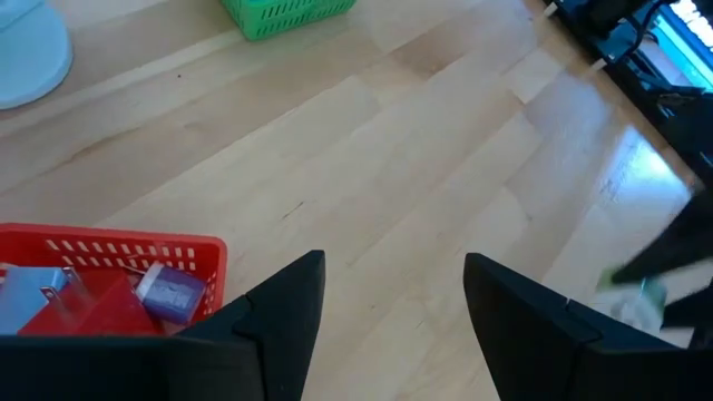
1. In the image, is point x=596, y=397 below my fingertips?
Yes.
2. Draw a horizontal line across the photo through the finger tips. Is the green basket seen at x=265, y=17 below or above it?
Above.
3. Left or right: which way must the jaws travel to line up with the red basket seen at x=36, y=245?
Left.
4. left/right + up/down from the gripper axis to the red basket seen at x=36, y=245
Left 7.1in, down 1.2in.
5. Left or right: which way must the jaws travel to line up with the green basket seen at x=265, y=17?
Left.
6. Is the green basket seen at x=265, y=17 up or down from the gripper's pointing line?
Up.
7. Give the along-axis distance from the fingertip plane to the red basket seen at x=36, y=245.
2.9in.
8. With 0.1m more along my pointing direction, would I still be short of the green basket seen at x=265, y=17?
Yes.
